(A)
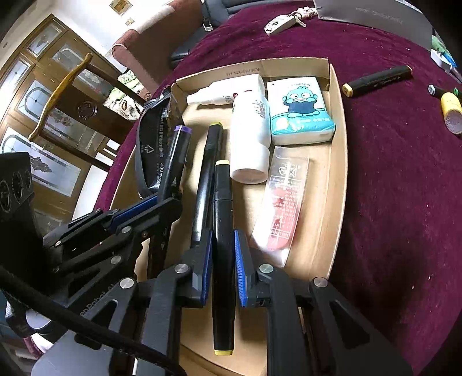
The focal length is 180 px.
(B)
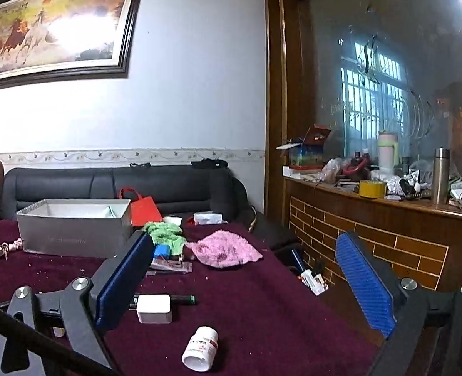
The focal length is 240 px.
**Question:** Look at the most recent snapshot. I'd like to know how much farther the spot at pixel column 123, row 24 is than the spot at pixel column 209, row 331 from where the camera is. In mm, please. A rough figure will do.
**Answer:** approximately 1148 mm

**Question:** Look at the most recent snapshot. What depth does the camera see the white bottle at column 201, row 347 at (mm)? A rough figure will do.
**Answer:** approximately 224 mm

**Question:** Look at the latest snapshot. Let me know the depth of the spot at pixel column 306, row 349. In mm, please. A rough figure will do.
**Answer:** approximately 242 mm

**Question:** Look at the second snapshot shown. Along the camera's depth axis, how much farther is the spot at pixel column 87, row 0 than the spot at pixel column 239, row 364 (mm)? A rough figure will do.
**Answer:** approximately 1021 mm

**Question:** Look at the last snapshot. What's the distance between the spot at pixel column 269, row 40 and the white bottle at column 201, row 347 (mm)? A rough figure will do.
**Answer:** approximately 1862 mm

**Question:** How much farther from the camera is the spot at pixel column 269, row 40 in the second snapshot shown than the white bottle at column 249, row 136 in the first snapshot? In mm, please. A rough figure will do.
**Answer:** 1404 mm

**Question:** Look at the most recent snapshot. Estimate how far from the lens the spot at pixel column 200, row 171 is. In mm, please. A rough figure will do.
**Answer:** approximately 1640 mm

